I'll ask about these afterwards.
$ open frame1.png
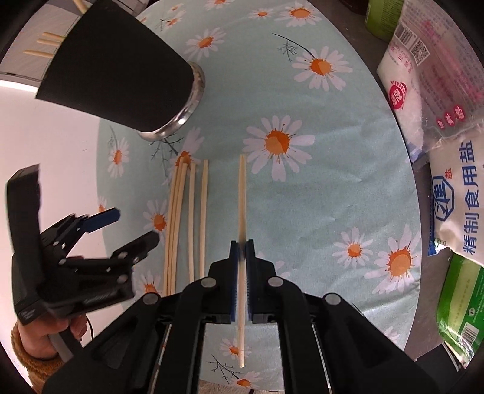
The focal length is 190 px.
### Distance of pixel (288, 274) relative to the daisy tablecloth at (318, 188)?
8.0 cm

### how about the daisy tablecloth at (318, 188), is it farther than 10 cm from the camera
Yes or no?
Yes

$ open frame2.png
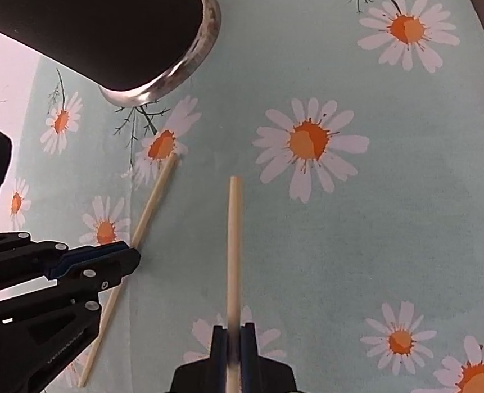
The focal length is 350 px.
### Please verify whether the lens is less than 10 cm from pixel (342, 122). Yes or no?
No

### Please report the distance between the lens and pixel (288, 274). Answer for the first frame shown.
15.3 cm

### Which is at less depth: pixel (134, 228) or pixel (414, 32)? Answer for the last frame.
Pixel (414, 32)

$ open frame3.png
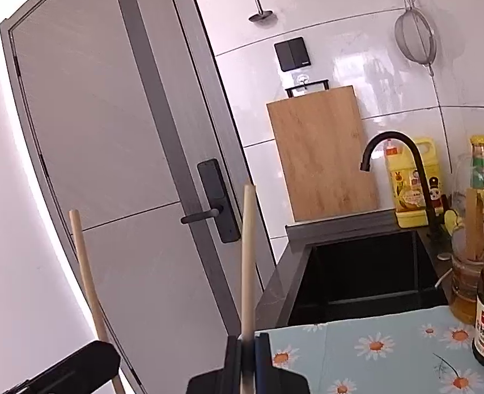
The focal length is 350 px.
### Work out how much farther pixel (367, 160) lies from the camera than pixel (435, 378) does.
39.9 cm

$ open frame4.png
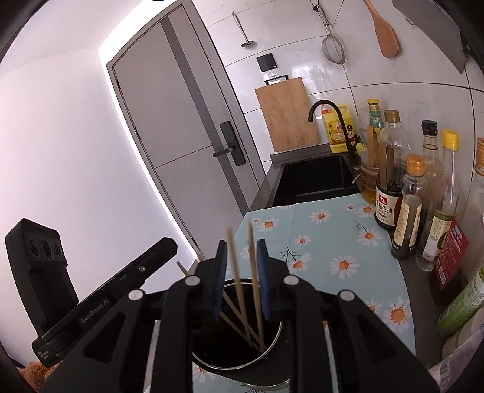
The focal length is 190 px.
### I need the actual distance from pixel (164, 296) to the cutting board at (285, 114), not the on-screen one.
95.7 cm

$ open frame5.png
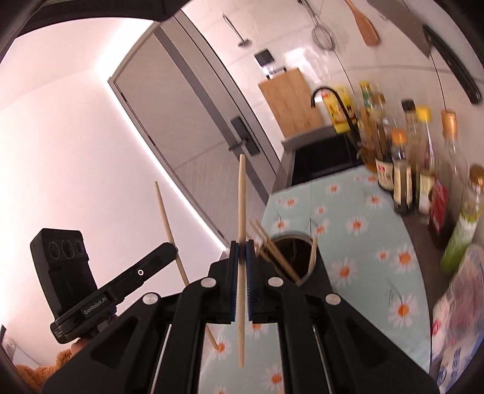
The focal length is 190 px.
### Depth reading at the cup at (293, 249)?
27.0 cm

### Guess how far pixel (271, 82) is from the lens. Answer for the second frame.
20.5 cm

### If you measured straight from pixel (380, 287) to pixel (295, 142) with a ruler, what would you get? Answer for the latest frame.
91.5 cm

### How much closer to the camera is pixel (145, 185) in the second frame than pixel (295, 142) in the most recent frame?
77.8 cm

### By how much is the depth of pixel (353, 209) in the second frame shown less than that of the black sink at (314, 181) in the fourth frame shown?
74.3 cm

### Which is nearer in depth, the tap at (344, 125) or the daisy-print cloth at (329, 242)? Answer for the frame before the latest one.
The daisy-print cloth

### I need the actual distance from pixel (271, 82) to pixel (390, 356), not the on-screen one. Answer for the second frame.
16.8 cm

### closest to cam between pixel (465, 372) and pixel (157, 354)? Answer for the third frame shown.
Pixel (465, 372)

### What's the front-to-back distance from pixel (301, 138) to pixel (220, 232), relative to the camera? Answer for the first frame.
2.6 cm

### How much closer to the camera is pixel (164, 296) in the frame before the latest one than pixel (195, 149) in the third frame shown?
105.5 cm

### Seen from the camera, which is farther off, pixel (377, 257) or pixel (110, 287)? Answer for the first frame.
Pixel (377, 257)

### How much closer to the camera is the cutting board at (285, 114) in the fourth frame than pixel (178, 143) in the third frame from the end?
28.3 cm

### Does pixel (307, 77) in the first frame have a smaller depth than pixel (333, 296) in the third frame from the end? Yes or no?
Yes

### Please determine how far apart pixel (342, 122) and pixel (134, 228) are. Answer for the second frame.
14.8 cm

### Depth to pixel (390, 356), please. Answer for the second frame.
14.6 cm

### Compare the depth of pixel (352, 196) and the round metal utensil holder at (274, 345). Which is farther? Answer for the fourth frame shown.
Pixel (352, 196)

